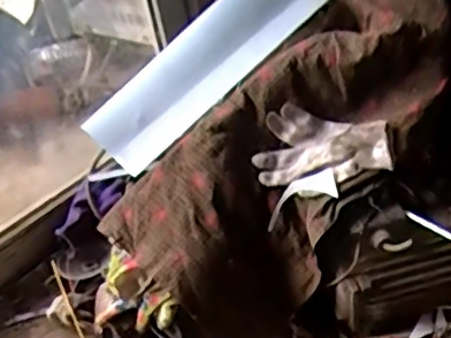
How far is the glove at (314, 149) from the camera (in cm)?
95.7
